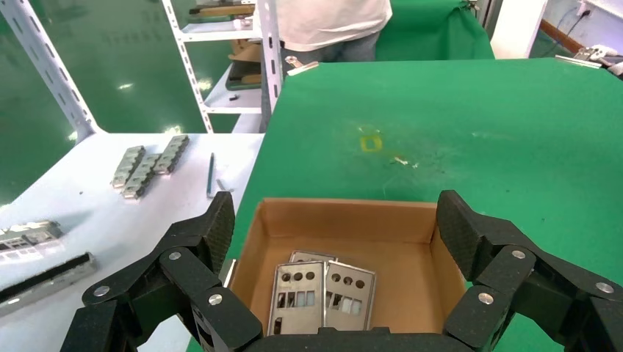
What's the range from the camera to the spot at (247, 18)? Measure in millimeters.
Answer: 1371
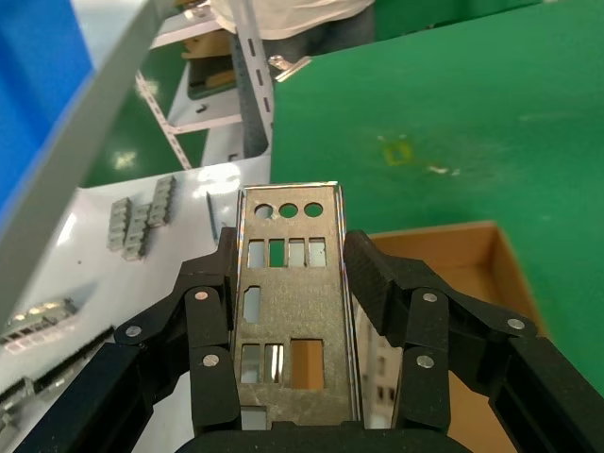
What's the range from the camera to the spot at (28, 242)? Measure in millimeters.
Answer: 134
